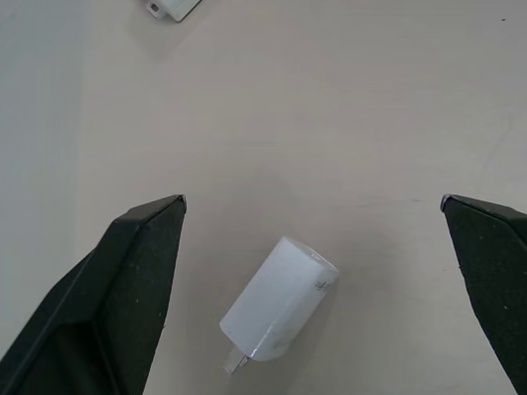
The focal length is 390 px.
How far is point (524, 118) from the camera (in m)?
0.156
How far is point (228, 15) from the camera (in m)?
0.225
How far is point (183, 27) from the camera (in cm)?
23.8
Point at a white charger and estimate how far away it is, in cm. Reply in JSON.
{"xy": [278, 312], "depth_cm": 13.7}
